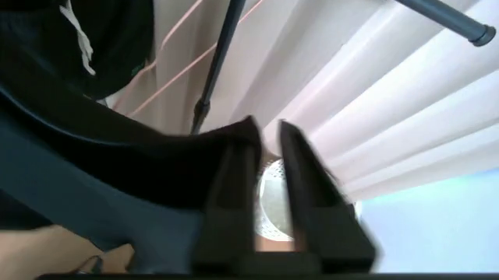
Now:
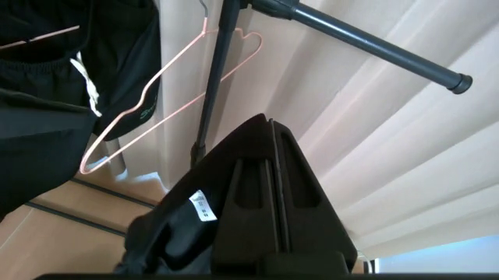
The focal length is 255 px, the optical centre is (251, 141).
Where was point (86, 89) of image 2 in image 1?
[78, 43]
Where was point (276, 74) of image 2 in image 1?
[277, 24]
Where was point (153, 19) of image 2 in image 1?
out of view
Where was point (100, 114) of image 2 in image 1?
[94, 72]
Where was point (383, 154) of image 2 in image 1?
[378, 106]
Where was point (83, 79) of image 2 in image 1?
[73, 30]
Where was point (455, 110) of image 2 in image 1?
[454, 62]
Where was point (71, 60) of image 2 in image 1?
[61, 8]
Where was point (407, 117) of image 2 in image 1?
[407, 69]
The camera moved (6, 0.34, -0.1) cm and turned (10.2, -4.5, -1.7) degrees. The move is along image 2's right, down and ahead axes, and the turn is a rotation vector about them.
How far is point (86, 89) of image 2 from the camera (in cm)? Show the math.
Match in image 1: (78, 43)
Lens distortion: small
With the camera's turn undone = (78, 43) rotated by (-10.2, 4.5, 1.7) degrees = (115, 91)
Shift in x = 115 - 86 = 29 px
Pixels from centre = 115 - 251 = -136 px
Depth = (focal length · move right - pixels from centre · move ahead) / shift = (255 · 6 - (-136) · (-0.1)) / 29 = (1530 - 13.6) / 29 = 1516.4 / 29 = 52.3 cm
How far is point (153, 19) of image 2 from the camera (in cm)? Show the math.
Match in image 1: out of view, so can't triangulate
Depth by eye ≈ 57.2 cm
